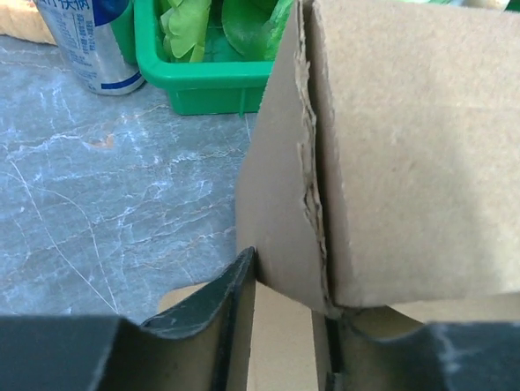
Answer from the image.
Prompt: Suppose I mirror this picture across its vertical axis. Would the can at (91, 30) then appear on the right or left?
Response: right

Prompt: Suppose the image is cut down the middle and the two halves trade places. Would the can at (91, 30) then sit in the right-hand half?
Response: yes

